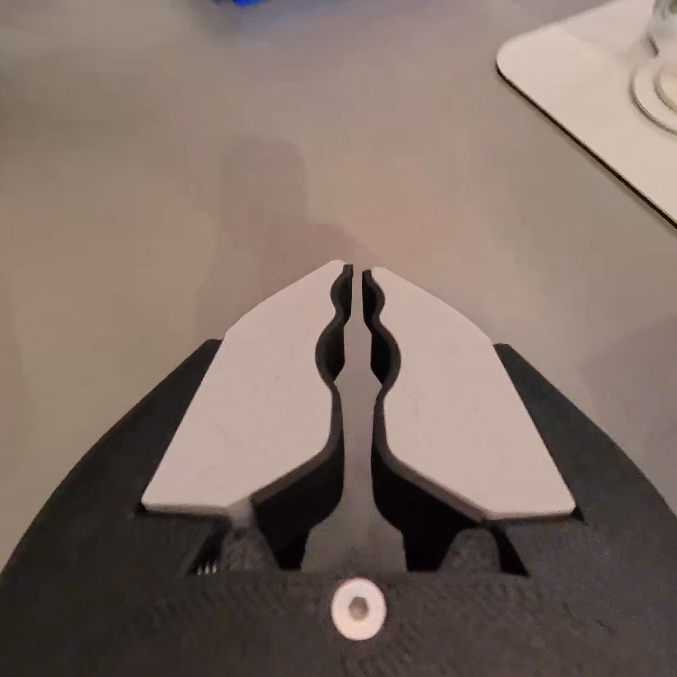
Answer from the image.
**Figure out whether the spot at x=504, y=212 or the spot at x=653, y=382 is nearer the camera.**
the spot at x=653, y=382

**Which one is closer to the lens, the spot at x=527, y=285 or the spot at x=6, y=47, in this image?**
the spot at x=527, y=285

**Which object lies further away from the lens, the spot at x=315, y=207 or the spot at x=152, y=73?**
the spot at x=152, y=73

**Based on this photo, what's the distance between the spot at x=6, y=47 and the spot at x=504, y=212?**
around 43.1 cm

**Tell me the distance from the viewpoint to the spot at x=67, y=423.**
around 21.0 cm

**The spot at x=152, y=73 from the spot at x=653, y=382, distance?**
around 37.7 cm

